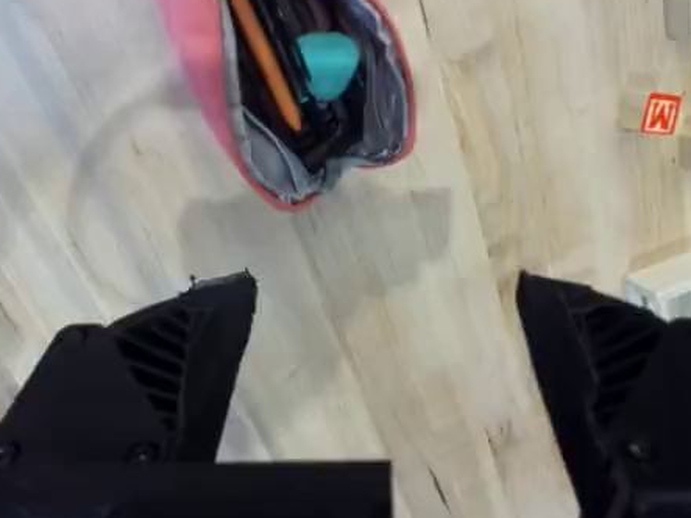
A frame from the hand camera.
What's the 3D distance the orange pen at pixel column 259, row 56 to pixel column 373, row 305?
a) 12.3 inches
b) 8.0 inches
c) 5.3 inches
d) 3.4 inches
b
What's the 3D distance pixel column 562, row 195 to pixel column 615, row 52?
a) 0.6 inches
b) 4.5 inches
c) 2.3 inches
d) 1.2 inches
b
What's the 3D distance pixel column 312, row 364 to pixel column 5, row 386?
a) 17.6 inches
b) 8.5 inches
b
